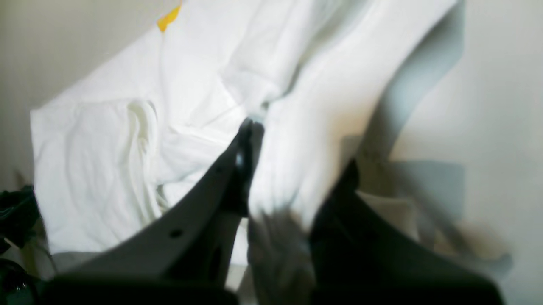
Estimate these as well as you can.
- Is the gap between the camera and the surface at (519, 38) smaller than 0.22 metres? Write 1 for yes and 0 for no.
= 1
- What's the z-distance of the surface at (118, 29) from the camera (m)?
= 0.254
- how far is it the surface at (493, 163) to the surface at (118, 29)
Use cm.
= 35.6
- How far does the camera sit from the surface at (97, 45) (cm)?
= 27.2
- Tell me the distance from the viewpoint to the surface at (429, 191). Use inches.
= 6.1
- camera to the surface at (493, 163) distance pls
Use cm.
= 14.3
